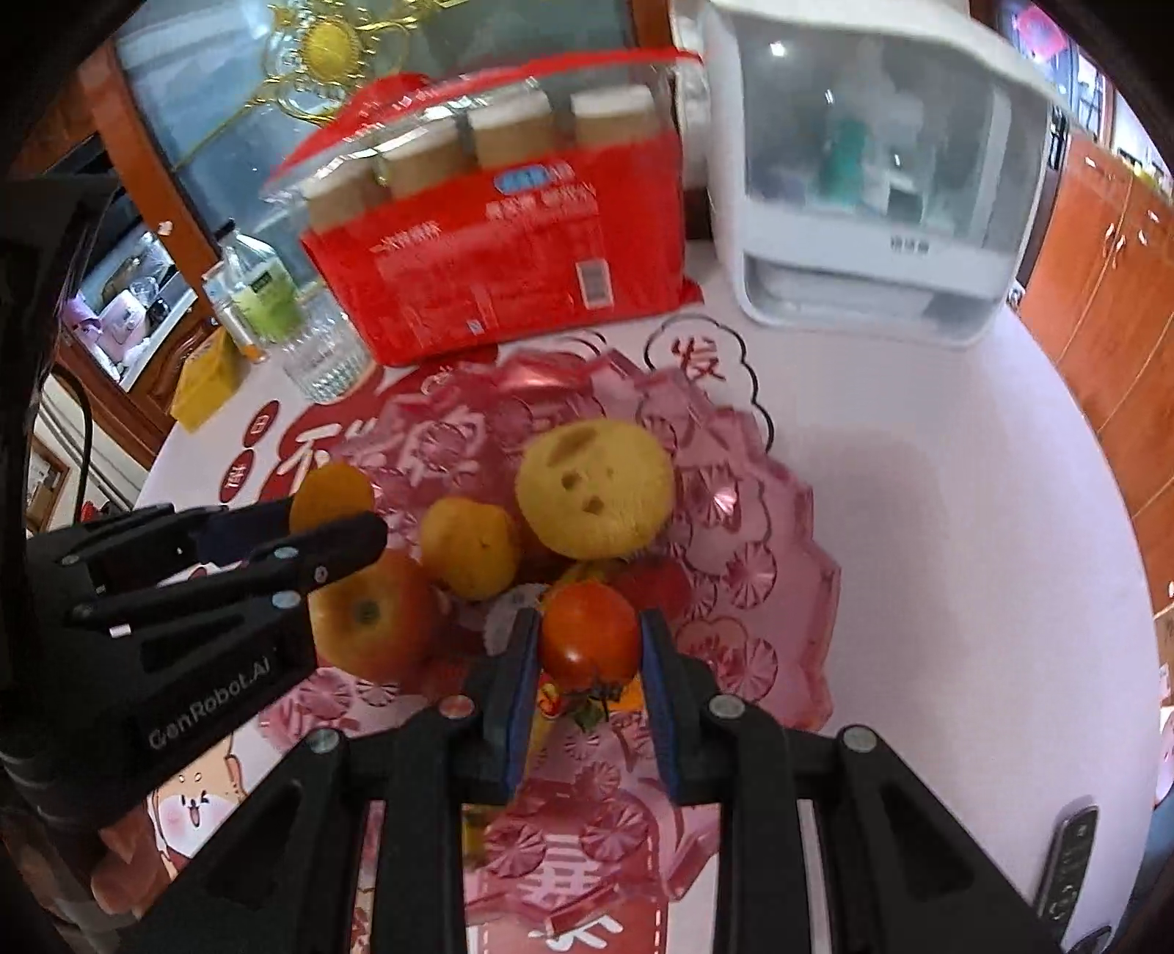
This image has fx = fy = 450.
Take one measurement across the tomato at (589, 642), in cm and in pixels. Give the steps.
Physical span ≈ 3.1 cm
Opposite edges: (589, 580), (589, 693)
Span in the image = 693 - 580 = 113 px
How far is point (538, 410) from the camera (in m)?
0.25
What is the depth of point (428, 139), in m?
0.21
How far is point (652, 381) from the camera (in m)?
0.22
